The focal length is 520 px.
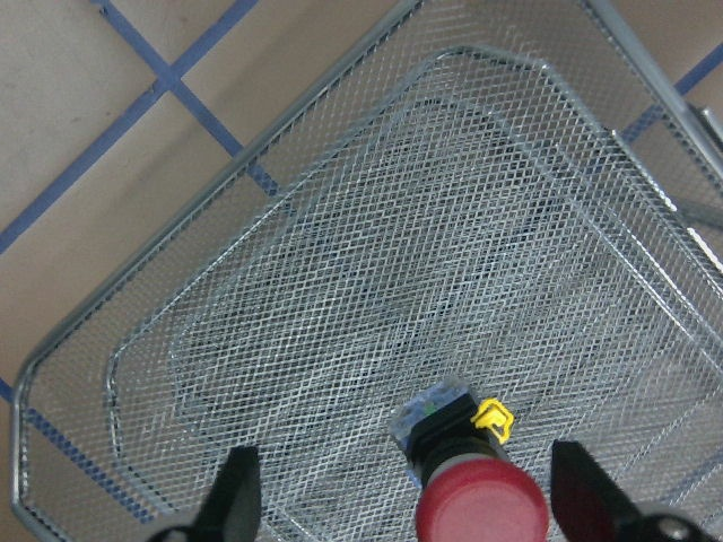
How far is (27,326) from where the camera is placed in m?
0.355

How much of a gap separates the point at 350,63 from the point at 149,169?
200mm

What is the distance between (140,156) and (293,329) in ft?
0.521

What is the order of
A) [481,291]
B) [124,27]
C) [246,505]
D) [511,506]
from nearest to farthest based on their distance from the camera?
[246,505] < [511,506] < [481,291] < [124,27]

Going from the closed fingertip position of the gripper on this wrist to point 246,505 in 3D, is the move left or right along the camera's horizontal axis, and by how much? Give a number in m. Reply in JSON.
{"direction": "left", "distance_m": 0.042}

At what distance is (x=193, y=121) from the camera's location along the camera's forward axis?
13.57 inches

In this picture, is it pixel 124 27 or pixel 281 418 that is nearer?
pixel 281 418

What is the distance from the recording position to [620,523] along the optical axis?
10.9 centimetres

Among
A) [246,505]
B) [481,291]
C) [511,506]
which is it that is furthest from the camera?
[481,291]

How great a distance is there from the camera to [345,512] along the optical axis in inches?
11.83

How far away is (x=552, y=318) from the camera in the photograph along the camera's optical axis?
11.33 inches

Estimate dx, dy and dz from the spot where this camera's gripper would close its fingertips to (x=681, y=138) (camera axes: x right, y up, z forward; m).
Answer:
(0.096, 0.103, 0.017)

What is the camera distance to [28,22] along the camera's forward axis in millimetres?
331

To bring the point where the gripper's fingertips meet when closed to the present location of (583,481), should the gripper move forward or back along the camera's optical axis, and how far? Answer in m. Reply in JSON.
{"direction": "back", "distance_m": 0.035}

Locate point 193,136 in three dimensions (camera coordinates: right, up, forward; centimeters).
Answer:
(-11.1, 9.0, 34.6)

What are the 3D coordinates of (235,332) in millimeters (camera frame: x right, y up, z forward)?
(-76, -35, 312)

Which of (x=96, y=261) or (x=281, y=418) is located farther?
(x=96, y=261)

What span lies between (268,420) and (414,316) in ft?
0.331

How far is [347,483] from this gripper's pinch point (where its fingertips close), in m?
0.153

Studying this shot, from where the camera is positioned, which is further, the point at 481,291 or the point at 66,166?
the point at 66,166

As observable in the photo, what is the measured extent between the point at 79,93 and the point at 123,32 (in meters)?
0.048

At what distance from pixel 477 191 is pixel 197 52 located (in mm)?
202

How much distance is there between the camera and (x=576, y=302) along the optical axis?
0.289 metres

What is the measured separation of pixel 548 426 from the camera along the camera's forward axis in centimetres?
28.8

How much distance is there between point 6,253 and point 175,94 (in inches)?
6.11

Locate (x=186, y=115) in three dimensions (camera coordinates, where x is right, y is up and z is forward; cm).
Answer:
(-11.5, 10.3, 34.4)

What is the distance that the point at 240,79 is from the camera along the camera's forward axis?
34.3cm
